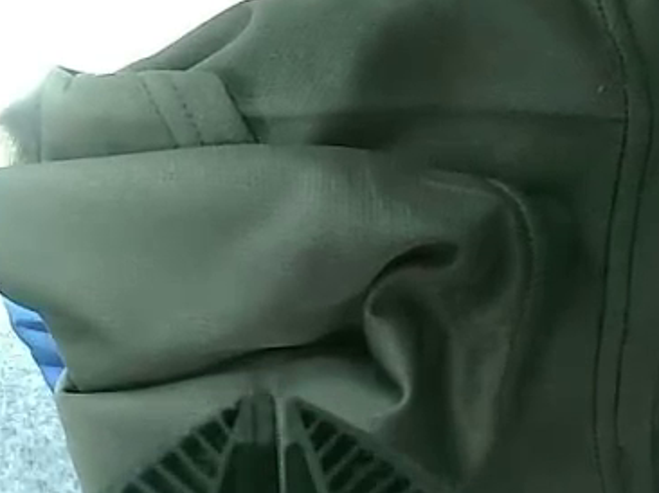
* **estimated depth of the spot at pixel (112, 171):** 19cm.
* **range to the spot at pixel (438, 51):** 21cm.
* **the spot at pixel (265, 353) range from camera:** 21cm.
